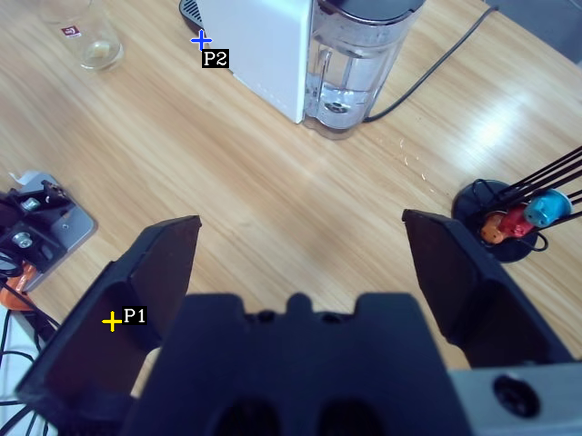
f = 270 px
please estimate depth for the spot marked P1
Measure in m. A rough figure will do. 0.07 metres
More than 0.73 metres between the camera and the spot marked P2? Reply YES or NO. NO
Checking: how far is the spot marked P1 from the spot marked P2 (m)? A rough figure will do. 0.48 metres
